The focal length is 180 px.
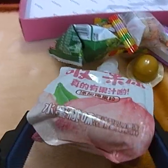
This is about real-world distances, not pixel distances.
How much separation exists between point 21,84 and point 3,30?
0.098m

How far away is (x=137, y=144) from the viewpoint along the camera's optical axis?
0.262 ft

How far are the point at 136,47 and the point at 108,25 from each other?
0.143 ft

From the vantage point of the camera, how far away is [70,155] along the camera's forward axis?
0.416 ft

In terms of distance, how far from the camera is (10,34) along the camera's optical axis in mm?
205

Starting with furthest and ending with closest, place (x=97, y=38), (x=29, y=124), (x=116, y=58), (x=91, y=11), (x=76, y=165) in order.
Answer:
(x=91, y=11), (x=116, y=58), (x=97, y=38), (x=76, y=165), (x=29, y=124)

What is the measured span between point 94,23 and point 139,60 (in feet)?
0.208

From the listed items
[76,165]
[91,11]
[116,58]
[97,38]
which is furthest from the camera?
[91,11]

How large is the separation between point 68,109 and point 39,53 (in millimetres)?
112

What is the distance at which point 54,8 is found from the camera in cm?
22.9

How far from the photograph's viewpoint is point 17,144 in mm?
81

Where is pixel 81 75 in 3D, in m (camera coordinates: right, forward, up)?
(-0.001, 0.111, 0.006)

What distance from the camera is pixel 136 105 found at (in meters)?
0.092

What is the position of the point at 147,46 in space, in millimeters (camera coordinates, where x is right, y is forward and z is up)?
(62, 158, 36)

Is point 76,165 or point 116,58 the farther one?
point 116,58

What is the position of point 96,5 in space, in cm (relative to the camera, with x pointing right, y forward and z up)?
(1.7, 23.2, 11.2)

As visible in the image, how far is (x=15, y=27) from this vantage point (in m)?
0.213

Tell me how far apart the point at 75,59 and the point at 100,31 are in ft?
0.109

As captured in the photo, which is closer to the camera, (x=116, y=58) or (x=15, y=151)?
(x=15, y=151)

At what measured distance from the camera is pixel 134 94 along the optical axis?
10.0cm

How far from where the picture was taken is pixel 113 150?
3.28 inches

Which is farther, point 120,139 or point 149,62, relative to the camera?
point 149,62

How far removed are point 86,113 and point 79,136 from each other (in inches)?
0.51
